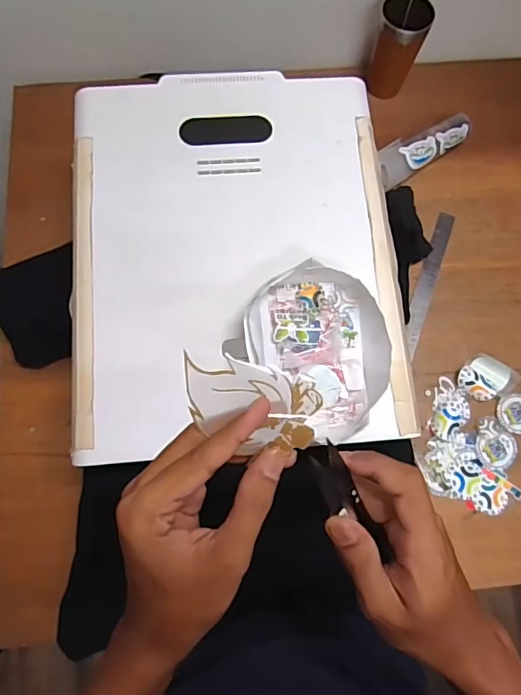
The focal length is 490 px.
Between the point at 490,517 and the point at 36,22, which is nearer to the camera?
the point at 490,517

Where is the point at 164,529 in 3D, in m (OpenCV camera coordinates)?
(-0.051, 0.097, 0.260)

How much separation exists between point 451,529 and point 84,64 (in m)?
2.00

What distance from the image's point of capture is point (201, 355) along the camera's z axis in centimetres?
58.1

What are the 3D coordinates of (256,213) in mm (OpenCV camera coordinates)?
(-5, -172, 630)

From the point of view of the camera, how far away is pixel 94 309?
0.59m

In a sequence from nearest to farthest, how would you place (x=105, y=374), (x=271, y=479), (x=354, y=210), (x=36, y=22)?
(x=271, y=479) < (x=105, y=374) < (x=354, y=210) < (x=36, y=22)

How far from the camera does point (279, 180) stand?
0.64m

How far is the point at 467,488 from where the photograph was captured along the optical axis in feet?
2.33

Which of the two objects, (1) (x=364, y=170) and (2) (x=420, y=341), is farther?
(2) (x=420, y=341)

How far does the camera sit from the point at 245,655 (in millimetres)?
435

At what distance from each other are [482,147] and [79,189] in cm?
67.5

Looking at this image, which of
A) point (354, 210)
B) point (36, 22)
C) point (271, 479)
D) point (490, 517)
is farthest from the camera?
point (36, 22)

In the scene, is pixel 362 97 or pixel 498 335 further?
pixel 498 335

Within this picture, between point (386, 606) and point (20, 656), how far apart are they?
138.5cm

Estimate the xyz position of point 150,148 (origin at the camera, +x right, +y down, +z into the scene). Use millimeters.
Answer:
(-146, -263, 646)

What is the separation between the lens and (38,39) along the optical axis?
1.71m

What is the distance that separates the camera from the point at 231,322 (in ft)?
1.95

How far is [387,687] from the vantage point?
388 millimetres

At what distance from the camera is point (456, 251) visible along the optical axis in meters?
0.83

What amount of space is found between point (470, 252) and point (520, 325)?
5.81 inches

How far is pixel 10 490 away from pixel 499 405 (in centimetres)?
71.6

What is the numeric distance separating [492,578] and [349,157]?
611 millimetres
